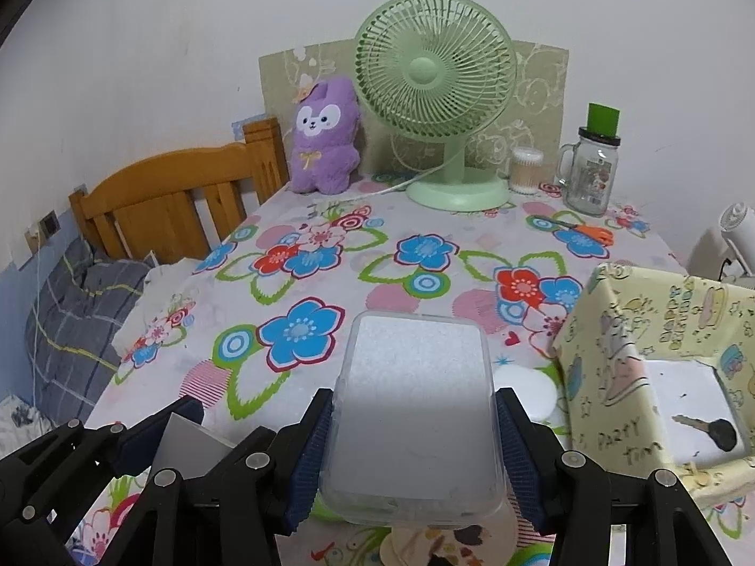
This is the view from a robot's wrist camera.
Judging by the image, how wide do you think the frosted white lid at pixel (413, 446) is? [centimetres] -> Probably around 5.4 cm.
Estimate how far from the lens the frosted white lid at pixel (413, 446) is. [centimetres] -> That's 9.6 cm.
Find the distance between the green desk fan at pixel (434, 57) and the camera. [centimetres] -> 29.7 cm from the camera.
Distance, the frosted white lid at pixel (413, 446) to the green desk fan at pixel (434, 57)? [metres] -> Best guess: 0.391 m.
